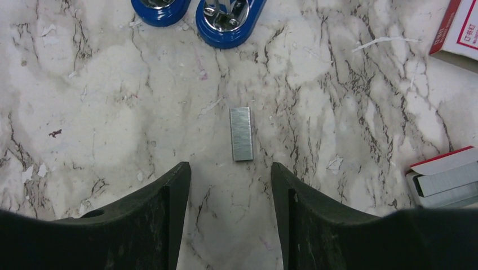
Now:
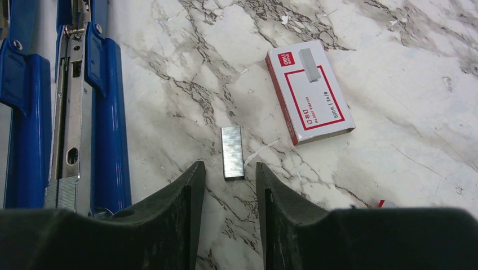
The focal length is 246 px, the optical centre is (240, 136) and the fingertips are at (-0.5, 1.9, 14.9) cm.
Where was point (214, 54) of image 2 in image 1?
out of view
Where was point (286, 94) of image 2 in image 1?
[465, 2]
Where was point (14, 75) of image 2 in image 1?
out of view
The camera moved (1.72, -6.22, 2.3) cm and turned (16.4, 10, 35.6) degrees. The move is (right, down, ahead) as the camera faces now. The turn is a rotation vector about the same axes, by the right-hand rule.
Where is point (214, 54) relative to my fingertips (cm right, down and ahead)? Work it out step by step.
In image 1: out of view, so can't triangulate
Depth by eye ≈ 18.1 cm
Right of the camera = (x − centre x) × depth / focal length = (214 − 240) × 18.1 / 246 = -1.9 cm
Down from the camera = (y − centre y) × depth / focal length = (54 − 136) × 18.1 / 246 = -6.0 cm
From the fingertips = (right, down, depth) − fingertips = (-1.9, -6.0, 18.1) − (-0.5, 1.9, 14.9) = (-1.4, -7.9, 3.2) cm
Between the fingers? no
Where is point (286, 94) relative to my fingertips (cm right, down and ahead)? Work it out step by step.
In image 1: (465, 2)
Lens distortion: small
Without the rotation = (465, 2) rotated by (-16.4, -10, -35.6) degrees = (304, 20)
Parallax in y = 20 − 94 = -74 px
Pixels from centre = 20 − 136 = -116 px
Depth = (focal length × move down − pixels from centre × move ahead) / parallax = (246 × (-6.22) − (-116) × 2.3) / (-74) = (-1530.12 − (-266.8)) / (-74) = -1263.32 / (-74) = 17.1 cm
Right of the camera = (x − centre x) × depth / focal length = (286 − 240) × 17.1 / 246 = 3.2 cm
Down from the camera = (y − centre y) × depth / focal length = (94 − 136) × 17.1 / 246 = -2.9 cm
From the fingertips = (right, down, depth) − fingertips = (3.2, -2.9, 17.1) − (-0.5, 1.9, 14.9) = (3.7, -4.8, 2.2) cm
Between the fingers? no
